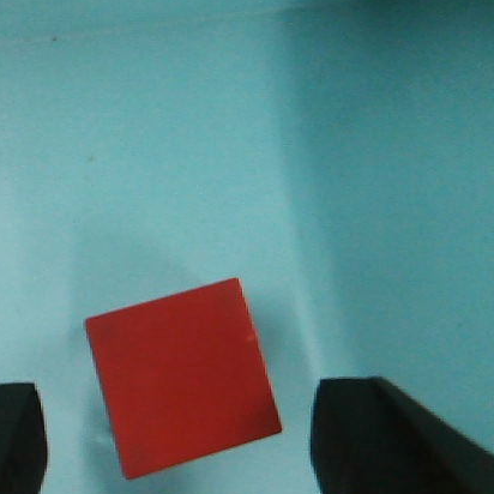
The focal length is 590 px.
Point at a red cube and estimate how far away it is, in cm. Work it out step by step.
Location: (180, 361)
Opposite edges: (160, 299), (204, 455)
Apparent size = sqrt((204 - 160)^2 + (455 - 299)^2) = 162 px
Real size ≈ 3.5 cm
Distance from the camera = focal length * real size / apparent size = 590 * 3.5 / 162 = 12.7 cm
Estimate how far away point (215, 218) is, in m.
0.174
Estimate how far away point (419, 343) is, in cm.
17.7
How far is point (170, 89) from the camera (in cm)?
17.7
